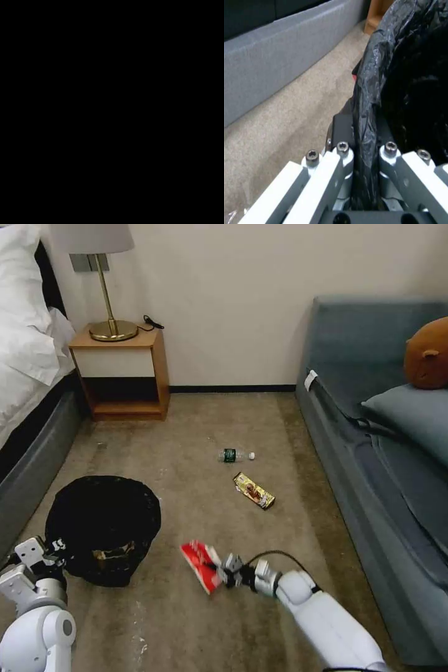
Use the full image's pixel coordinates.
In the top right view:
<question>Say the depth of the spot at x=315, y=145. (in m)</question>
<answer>The spot at x=315, y=145 sits about 0.487 m away.</answer>
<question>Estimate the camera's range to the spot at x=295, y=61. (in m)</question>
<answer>The spot at x=295, y=61 sits about 0.584 m away.</answer>
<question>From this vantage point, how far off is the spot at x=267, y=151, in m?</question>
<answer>Maybe 0.446 m.</answer>
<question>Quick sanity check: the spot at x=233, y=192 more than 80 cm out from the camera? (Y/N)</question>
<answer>N</answer>
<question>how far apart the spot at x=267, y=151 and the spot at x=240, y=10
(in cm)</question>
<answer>It comes to 27.9 cm.</answer>
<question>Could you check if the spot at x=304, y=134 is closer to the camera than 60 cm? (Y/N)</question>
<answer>Y</answer>
